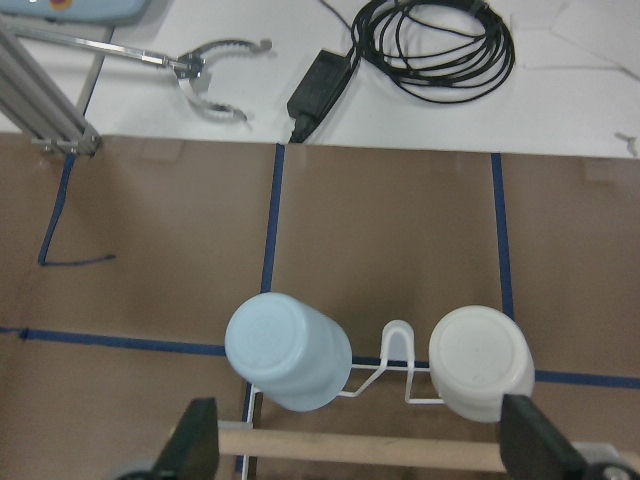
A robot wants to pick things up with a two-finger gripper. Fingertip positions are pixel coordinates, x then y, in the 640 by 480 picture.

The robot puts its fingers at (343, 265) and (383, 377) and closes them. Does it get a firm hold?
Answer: No

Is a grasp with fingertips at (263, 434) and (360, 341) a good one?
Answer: No

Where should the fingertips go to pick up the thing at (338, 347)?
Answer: [[234, 394], [336, 312]]

